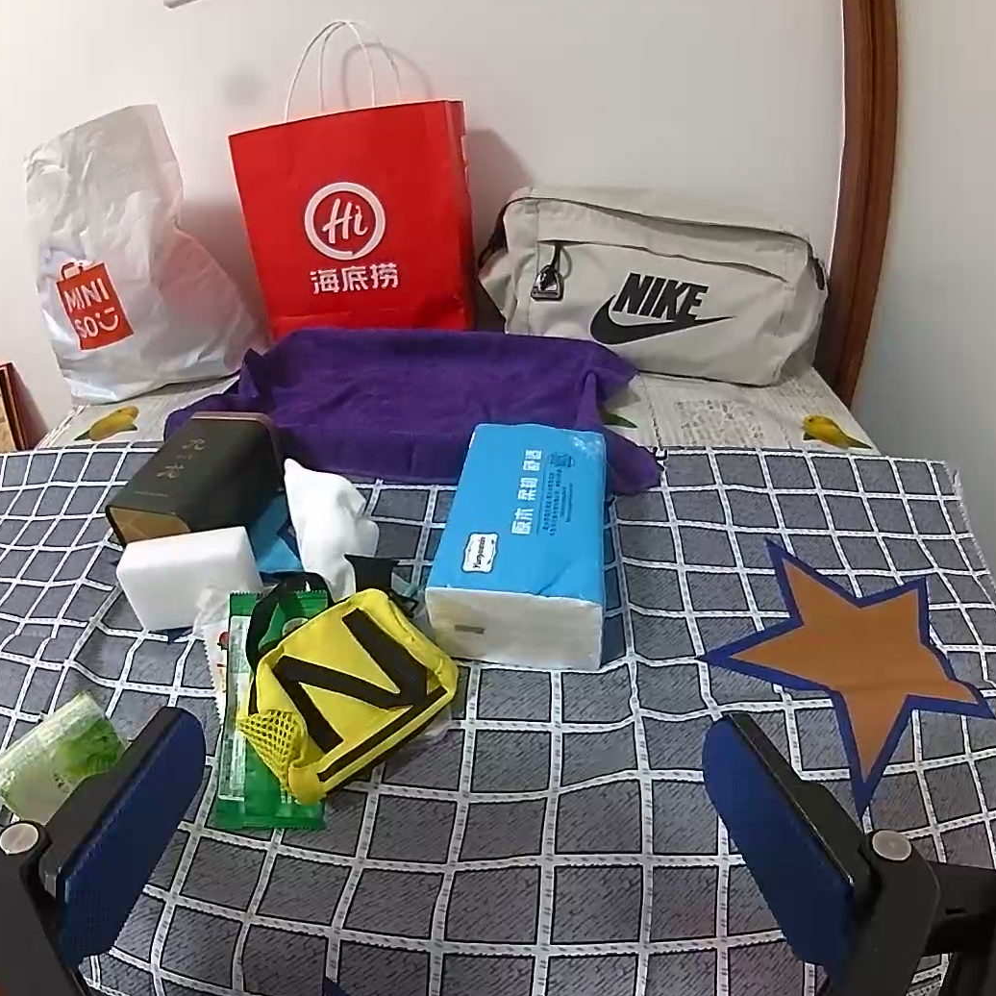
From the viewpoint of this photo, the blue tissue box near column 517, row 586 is 11.1 in away.
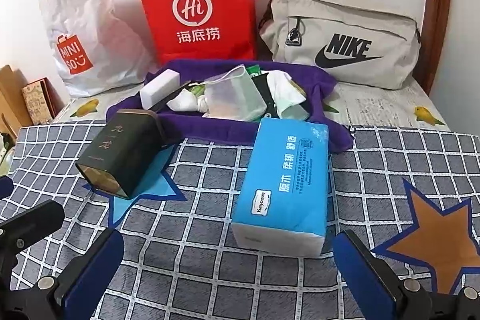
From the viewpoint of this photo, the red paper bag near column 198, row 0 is 16.6 in away.
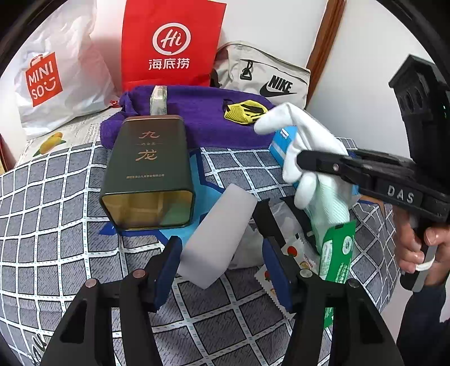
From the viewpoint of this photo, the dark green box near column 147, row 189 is 4.7 in away.
